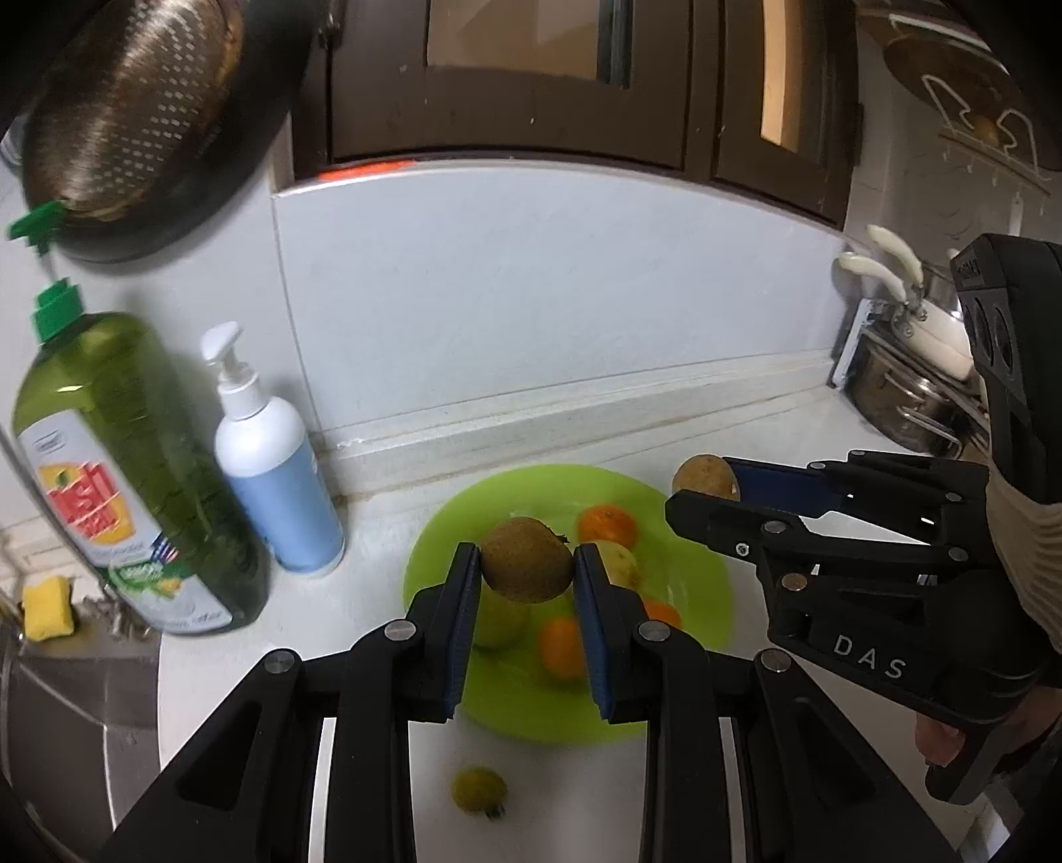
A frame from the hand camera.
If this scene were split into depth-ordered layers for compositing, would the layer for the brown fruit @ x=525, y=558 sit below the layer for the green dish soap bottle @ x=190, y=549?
no

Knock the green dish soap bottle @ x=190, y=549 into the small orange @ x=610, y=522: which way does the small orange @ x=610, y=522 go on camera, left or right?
right

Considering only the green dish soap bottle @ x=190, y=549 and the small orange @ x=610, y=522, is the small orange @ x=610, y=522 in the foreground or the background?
the background

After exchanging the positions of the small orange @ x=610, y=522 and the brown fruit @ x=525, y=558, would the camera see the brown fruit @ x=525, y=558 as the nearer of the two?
no

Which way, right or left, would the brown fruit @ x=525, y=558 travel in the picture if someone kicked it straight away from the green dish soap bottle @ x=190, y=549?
right

